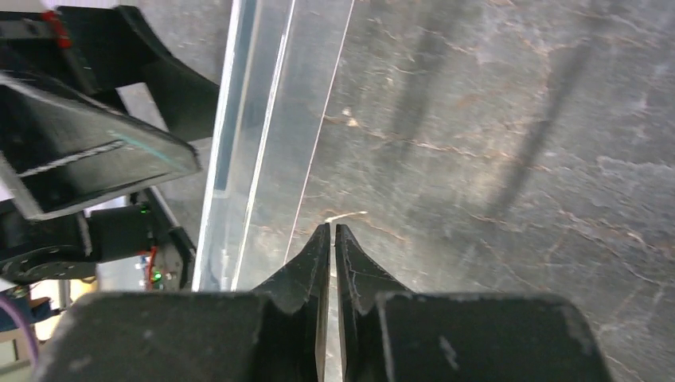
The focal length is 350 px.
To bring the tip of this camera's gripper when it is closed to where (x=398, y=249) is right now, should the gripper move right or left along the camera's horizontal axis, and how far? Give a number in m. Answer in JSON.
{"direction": "right", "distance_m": 0.034}

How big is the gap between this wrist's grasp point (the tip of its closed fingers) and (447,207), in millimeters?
53

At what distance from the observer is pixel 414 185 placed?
165 millimetres

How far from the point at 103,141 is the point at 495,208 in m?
0.18

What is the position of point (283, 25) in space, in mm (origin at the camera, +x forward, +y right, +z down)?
(221, -34, -108)

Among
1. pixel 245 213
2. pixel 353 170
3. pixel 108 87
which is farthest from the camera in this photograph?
pixel 245 213

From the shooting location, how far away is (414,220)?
0.17 metres

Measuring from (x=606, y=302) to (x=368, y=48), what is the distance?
0.482ft

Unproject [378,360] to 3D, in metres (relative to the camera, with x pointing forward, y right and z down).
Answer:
(0.031, 0.004, 0.015)

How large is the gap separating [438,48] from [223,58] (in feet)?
0.64

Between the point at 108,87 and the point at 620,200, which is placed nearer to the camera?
the point at 620,200

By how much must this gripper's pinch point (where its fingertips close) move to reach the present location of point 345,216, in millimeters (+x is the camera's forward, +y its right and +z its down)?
(51, 7, -2)

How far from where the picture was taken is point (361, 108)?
0.18 meters

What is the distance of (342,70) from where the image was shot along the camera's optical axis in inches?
7.48

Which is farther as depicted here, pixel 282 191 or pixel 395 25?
pixel 282 191

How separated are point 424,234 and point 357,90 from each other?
8.3 centimetres

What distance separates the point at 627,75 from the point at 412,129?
0.258 ft

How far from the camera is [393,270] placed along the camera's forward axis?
0.18 m

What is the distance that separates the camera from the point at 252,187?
0.877ft

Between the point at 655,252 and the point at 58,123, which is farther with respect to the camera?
the point at 58,123

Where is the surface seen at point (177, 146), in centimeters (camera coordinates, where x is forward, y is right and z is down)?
(16.1, -7.4, -2.2)

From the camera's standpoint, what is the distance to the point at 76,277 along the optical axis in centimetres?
35.9

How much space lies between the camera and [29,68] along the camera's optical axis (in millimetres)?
153

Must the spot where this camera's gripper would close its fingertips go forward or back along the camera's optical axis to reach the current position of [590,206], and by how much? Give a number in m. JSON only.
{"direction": "back", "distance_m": 0.033}

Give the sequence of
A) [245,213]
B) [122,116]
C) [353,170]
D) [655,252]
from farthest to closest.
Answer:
[245,213] > [353,170] > [122,116] > [655,252]

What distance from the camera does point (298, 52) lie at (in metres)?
0.21

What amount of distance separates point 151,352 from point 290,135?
0.675ft
